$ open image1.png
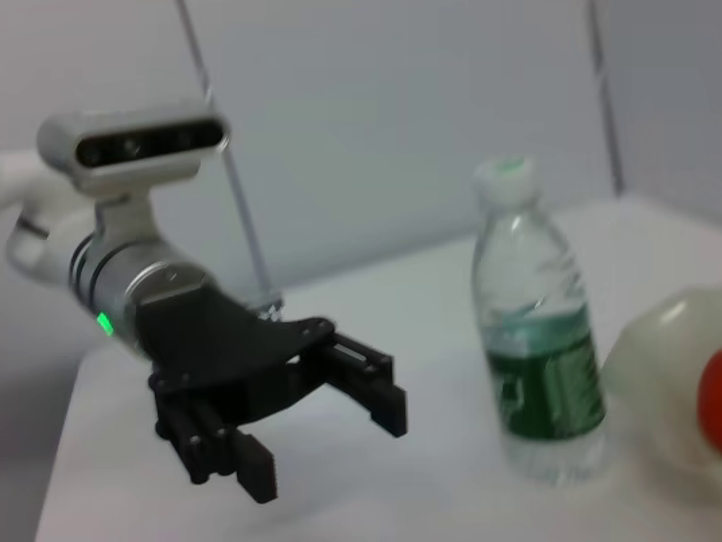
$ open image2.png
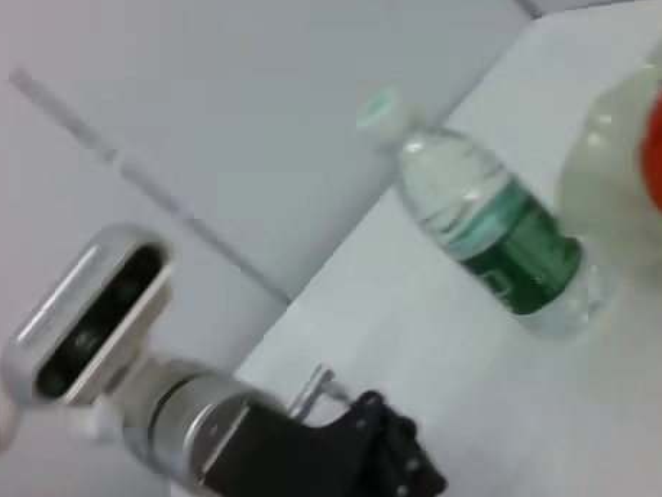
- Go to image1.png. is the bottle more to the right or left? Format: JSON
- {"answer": "right"}
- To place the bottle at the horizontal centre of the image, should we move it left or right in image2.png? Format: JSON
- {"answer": "left"}
